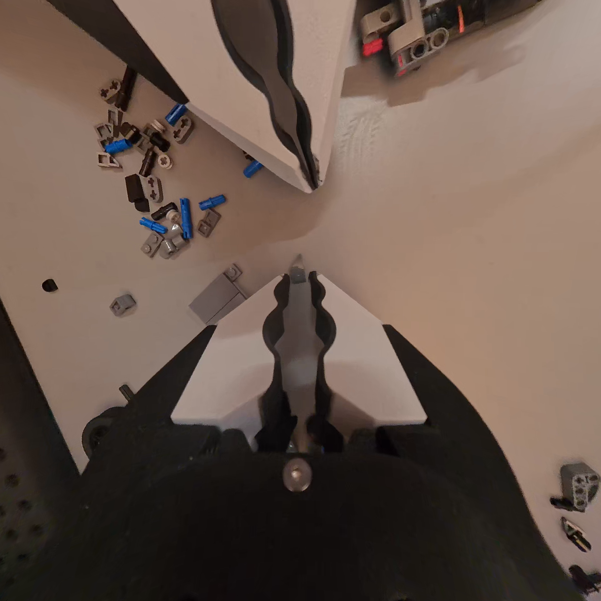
Query: The point at x=255, y=381 vs the point at x=339, y=152, which is nearer the lens?
Result: the point at x=255, y=381
Query: Which has the larger depth value, the point at x=386, y=199 or the point at x=79, y=15?
Result: the point at x=386, y=199
Query: Of the two, the point at x=564, y=76 and the point at x=227, y=98, which one is farther back?
Result: the point at x=564, y=76
Query: Where along the depth axis is the point at x=548, y=19, counting from the camera? Use meters.
Result: 0.124 meters
Query: How distant is the point at x=564, y=76 from the point at x=79, y=15? Use meters.
Result: 0.202 meters
